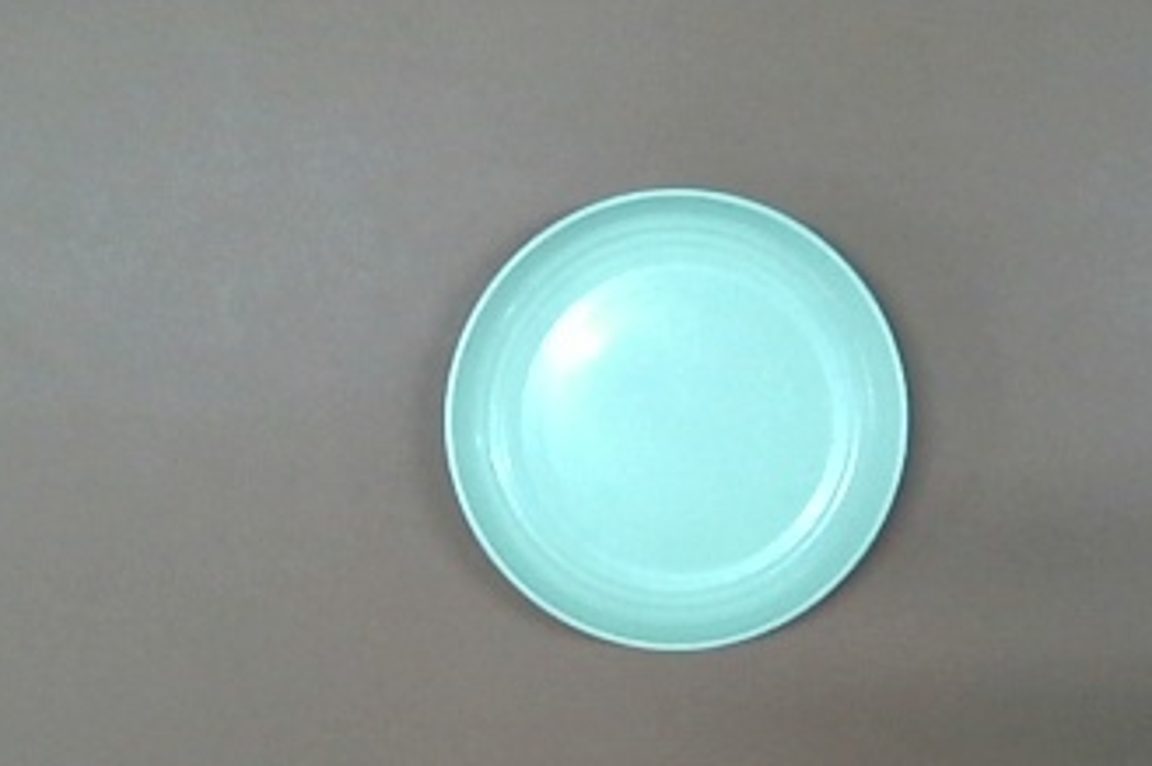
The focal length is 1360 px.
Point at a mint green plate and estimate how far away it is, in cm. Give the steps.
Pixel: (681, 400)
Endpoints: (446, 419), (905, 419)
Apparent span = 905 - 446 = 459 px
Actual span ≈ 19.9 cm
Distance from the camera = focal length × actual span / apparent span = 1360 × 19.9 / 459 = 59.0 cm
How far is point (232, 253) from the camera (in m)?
0.611
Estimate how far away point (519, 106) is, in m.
0.599
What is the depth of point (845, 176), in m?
0.597
